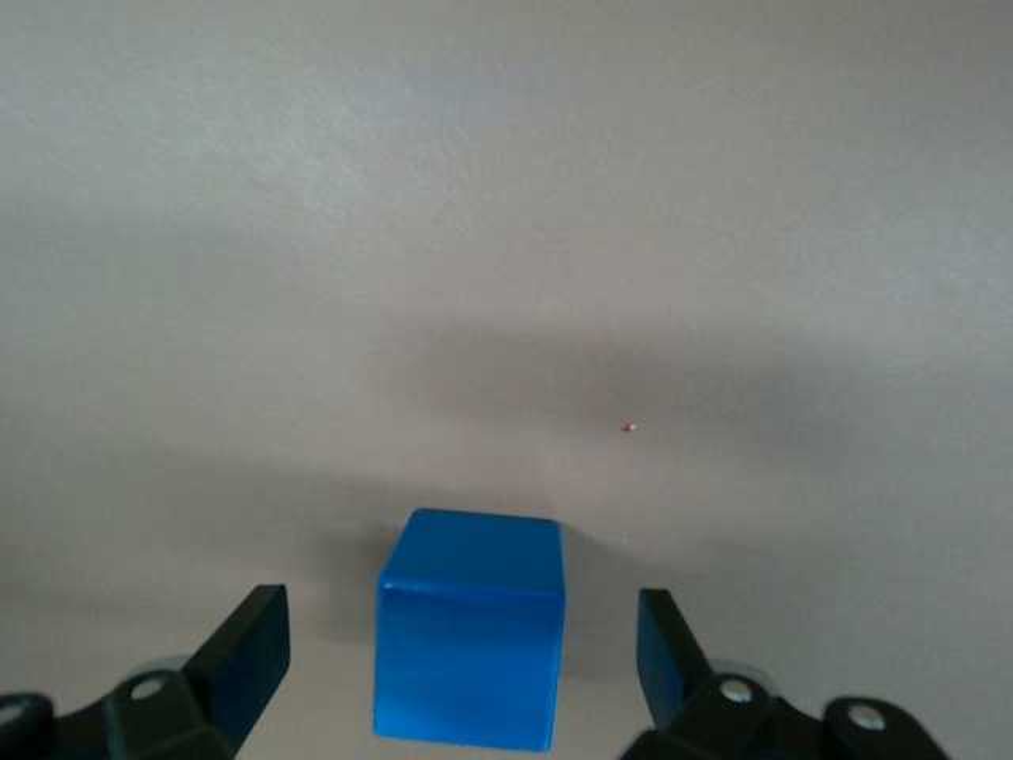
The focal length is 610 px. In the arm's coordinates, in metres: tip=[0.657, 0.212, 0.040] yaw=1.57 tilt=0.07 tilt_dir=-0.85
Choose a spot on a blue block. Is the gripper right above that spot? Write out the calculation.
Blue block: pixel (470, 642)
Spot straight below the gripper: (470, 605)
Gap right in the picture ≈ 0.000 m
Gap up in the picture ≈ -0.008 m
Picture right, in the arm's axes = (cos(yaw), sin(yaw)) = (cos(1.57), sin(1.57)) = (0.001, 1.000)
Picture up, in the arm's axes = (-sin(yaw), cos(yaw)) = (-1.000, 0.001)
Move = gap right * picture right + gap up * picture up = 0.000 * (0.001, 1.000) + (-0.008) * (-1.000, 0.001) = (0.008, 0.000) m
Goal = tip + move = (0.657, 0.212) + (0.008, 0.000) = (0.665, 0.212) m
Distance to move = sqrt(0.008^2 + 0.000^2) = 0.008 m
Lined up (within 0.02 m)? 0.008 < 0.02, so yes
